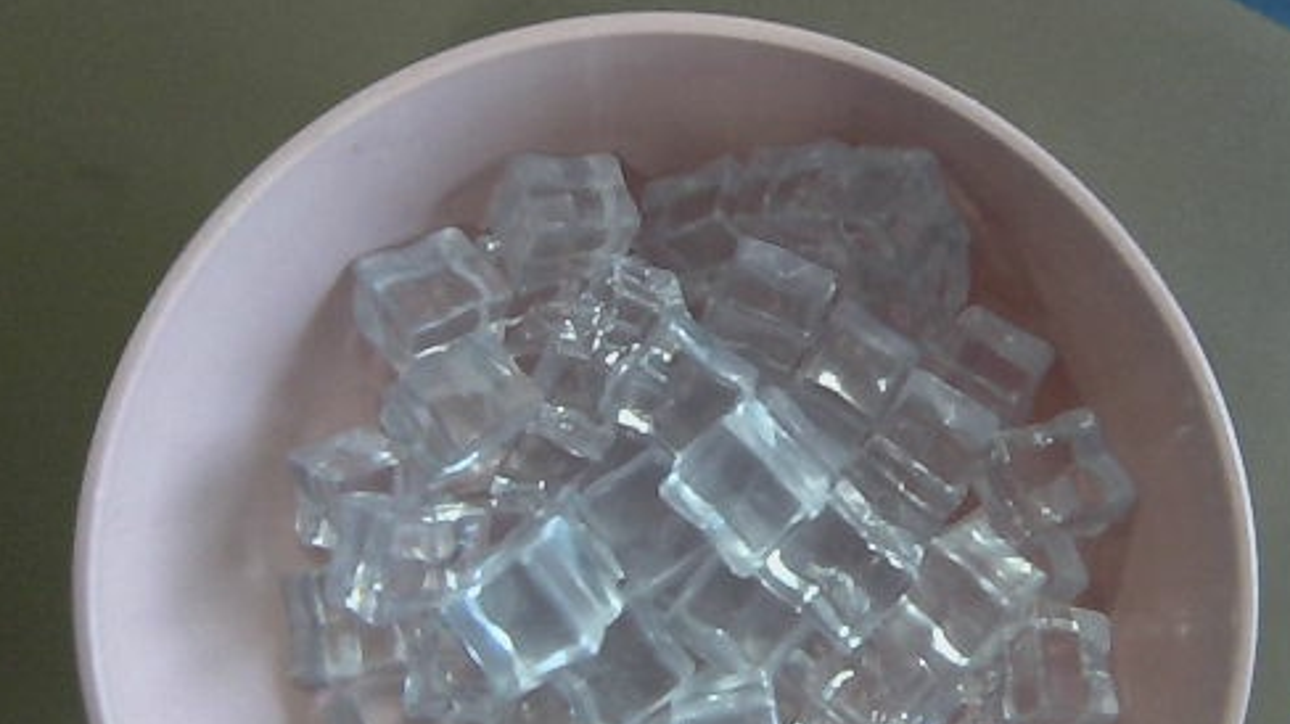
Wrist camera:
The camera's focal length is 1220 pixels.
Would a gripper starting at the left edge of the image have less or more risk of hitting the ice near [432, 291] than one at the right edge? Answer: more
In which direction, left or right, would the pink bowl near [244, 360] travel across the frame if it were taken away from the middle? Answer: left
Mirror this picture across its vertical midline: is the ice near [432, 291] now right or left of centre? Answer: right
